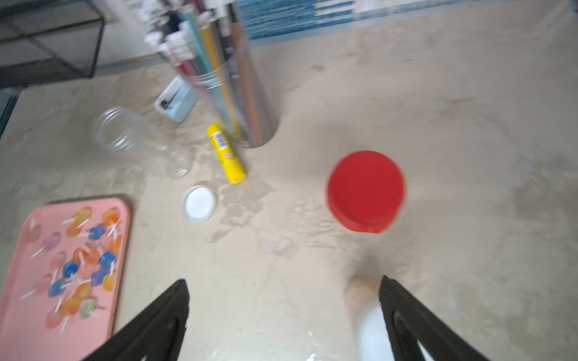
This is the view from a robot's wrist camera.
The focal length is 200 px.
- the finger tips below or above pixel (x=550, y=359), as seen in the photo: above
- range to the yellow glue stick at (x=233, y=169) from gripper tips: 0.236 m
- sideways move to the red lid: 0.073 m to the right
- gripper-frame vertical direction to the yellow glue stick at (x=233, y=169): down
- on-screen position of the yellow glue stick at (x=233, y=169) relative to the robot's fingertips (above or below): above
